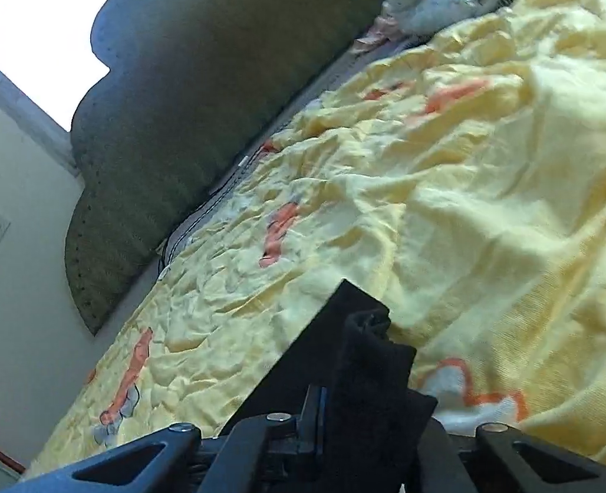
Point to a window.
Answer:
(17, 3)

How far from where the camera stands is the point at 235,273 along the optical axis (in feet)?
1.37

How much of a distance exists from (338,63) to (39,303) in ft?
4.45

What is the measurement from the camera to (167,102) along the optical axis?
1.38 meters

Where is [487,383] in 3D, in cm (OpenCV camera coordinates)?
(5.6, 4.1, 12.2)

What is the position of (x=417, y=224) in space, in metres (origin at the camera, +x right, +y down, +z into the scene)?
(0.056, -0.011, 0.211)

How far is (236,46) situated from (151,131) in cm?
41.1

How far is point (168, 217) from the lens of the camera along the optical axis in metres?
1.44

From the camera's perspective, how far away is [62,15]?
4.236 feet

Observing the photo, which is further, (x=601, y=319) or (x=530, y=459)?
(x=601, y=319)

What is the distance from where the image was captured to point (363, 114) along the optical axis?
49.0cm

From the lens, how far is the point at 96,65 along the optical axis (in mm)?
1359

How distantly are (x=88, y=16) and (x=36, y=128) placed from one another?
0.45 m

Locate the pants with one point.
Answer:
[372,369]

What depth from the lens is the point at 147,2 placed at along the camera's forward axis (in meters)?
1.30

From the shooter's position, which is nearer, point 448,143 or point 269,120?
point 448,143

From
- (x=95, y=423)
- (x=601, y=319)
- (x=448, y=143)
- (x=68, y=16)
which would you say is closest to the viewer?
(x=601, y=319)

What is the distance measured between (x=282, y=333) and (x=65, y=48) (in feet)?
5.17

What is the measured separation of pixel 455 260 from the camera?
173 millimetres
